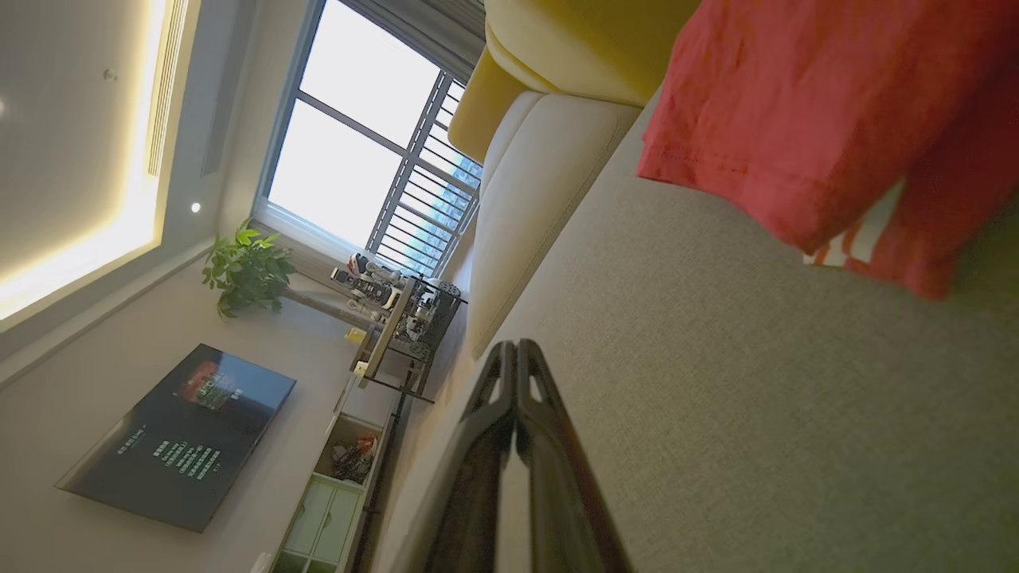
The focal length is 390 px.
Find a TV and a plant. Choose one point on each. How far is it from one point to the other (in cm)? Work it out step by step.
TV: pixel (161, 468), depth: about 213.2 cm
Plant: pixel (249, 267), depth: about 325.7 cm
Difference in the image plane: about 128.9 cm
Depth difference = 325.7 - 213.2 = 112.5 cm
Distance = sqrt(difference in the image plane^2 + depth difference^2) = sqrt(128.9^2 + 112.5^2) = 171.1 cm
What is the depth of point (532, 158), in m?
0.97
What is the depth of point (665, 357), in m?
0.21
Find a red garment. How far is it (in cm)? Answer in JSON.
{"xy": [825, 98], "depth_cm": 11.7}
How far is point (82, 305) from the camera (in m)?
2.62
